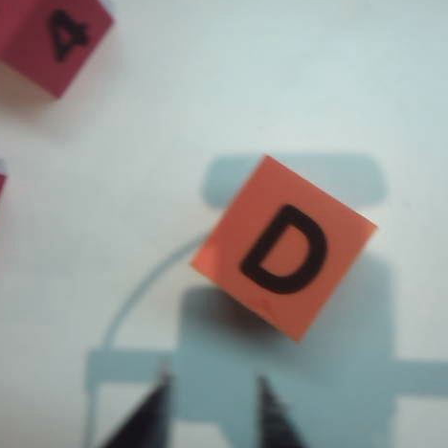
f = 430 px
**Question:** Looking down the gripper's axis, how far ahead of the tips is the orange-red cube at (284,245) (centimetres)?
**Answer:** 6.9

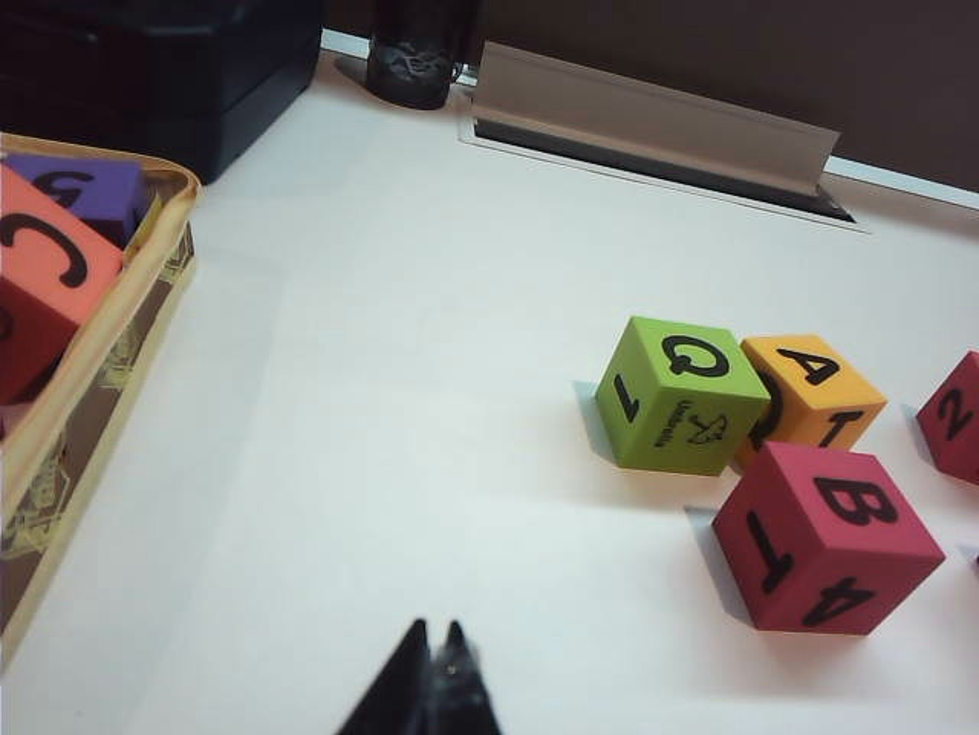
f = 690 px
**Question:** Looking down the gripper's axis, how far ahead of the tips is the gold-trimmed box at (92,398) (centimetres)?
**Answer:** 13.3

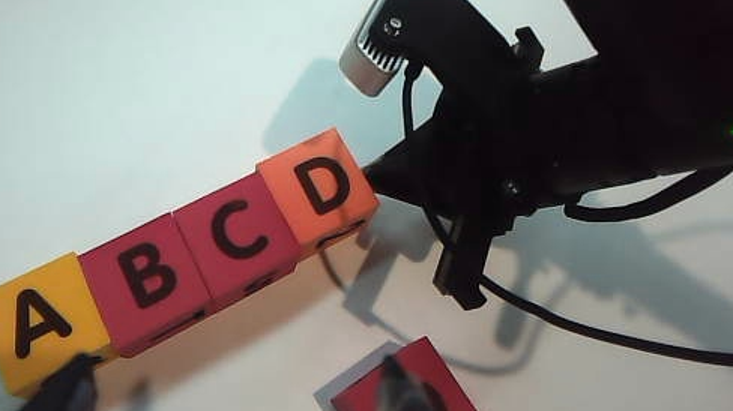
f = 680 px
**Question:** Looking down the gripper's axis, how far ahead of the tips is the yellow-orange block at (38,320) (centimetres)?
**Answer:** 17.2

